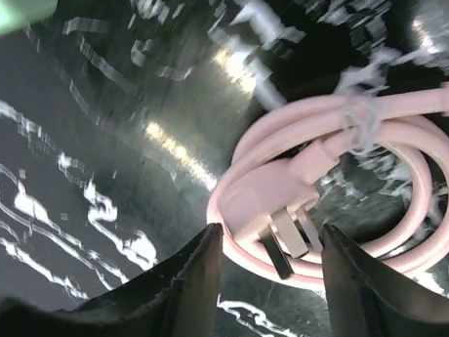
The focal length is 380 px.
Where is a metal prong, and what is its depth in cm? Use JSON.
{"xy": [278, 258], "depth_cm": 14.3}
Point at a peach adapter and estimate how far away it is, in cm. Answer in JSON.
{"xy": [262, 201], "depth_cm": 13.6}
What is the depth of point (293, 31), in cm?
12.4
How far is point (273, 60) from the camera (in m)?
0.131
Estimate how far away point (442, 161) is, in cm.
13.1
